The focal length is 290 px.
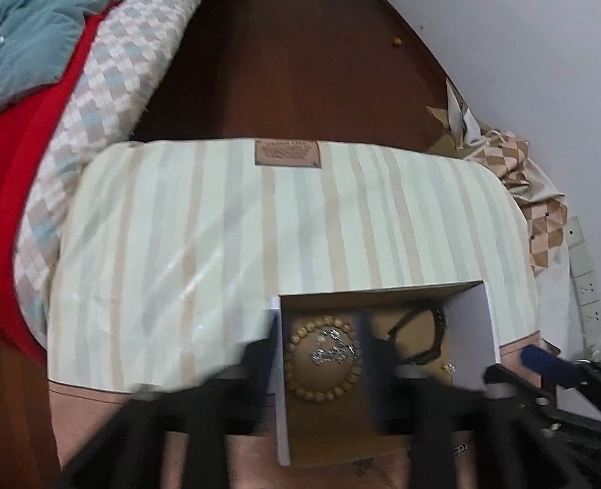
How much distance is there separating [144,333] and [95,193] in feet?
0.58

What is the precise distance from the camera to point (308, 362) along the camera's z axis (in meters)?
0.24

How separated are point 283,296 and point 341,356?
0.09 m

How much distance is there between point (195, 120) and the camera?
0.91m

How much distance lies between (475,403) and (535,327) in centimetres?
33.5

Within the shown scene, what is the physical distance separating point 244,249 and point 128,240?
4.97 inches

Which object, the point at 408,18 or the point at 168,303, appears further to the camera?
the point at 408,18

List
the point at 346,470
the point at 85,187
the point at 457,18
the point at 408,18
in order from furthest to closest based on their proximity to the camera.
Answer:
1. the point at 408,18
2. the point at 457,18
3. the point at 85,187
4. the point at 346,470

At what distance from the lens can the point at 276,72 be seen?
3.429ft

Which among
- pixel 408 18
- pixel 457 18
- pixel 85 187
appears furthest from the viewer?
pixel 408 18

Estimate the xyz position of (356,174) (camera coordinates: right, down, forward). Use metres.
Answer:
(0.063, -0.080, 0.316)

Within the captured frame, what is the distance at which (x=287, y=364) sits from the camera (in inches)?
9.19

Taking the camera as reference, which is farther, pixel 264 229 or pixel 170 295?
pixel 264 229

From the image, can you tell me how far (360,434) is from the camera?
0.21 meters

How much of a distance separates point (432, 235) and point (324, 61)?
1.15 metres

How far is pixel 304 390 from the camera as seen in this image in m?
0.23

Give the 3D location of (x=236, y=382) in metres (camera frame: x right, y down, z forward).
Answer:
(-0.020, 0.043, 0.080)

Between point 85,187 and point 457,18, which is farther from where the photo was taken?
point 457,18

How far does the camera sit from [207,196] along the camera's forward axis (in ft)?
0.94

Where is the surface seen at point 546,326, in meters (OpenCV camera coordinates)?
(0.640, 0.219, 0.524)

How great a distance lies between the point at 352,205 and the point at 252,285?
0.13 m

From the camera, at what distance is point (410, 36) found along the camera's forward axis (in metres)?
1.27

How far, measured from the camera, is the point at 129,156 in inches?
11.55
